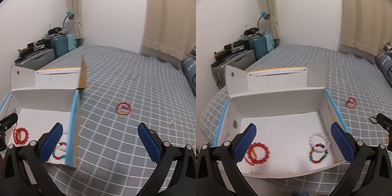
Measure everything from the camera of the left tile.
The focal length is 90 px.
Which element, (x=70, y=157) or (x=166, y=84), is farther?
(x=166, y=84)

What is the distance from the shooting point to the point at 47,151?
6.6cm

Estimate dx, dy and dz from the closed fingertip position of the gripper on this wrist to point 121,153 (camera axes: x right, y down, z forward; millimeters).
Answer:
(68, 145, 126)

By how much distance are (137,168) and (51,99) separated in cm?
39.4

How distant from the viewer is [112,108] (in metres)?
0.41

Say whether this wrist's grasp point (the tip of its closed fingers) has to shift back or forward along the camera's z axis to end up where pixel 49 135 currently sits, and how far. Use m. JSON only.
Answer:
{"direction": "back", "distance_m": 0.050}

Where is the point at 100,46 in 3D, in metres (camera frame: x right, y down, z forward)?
(0.023, -0.705, 1.122)

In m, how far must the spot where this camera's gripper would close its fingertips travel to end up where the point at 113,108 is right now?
0.28

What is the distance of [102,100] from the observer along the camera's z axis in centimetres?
44.5

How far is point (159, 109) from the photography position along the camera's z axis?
40.5 centimetres

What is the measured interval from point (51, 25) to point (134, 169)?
1572mm

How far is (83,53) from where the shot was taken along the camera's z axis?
3.273 feet

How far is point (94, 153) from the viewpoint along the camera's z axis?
0.848ft

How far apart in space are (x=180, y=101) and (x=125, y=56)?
735mm

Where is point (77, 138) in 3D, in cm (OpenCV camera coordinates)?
(-6.7, 12.5, 26.8)

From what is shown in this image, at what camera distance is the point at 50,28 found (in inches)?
34.41

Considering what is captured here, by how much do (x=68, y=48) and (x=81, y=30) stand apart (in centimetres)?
33.8

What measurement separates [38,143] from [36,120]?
349 mm

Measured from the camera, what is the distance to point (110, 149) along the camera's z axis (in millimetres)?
269

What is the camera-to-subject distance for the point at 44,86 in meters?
0.51

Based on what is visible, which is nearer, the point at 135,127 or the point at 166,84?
the point at 135,127

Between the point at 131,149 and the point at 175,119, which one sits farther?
the point at 175,119

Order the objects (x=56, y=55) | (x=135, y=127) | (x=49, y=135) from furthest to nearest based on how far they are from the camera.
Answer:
1. (x=56, y=55)
2. (x=135, y=127)
3. (x=49, y=135)

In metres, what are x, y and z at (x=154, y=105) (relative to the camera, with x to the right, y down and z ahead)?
(0.305, 0.039, 0.430)

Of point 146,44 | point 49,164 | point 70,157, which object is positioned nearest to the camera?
point 70,157

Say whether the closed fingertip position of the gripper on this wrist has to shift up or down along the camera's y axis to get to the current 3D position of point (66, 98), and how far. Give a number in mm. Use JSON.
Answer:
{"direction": "up", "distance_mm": 37}

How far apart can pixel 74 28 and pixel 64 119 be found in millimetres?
1251
